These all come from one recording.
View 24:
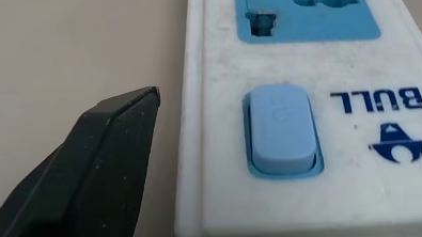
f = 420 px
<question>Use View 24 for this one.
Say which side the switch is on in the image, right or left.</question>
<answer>right</answer>
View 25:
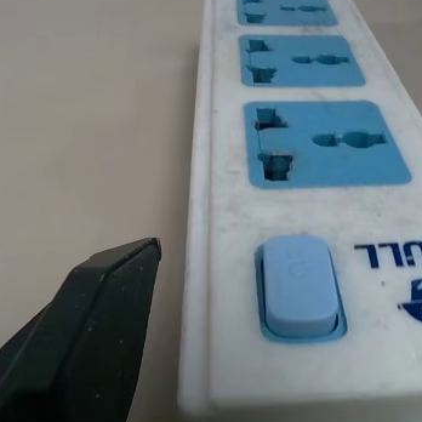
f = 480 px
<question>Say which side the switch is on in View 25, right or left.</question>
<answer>right</answer>
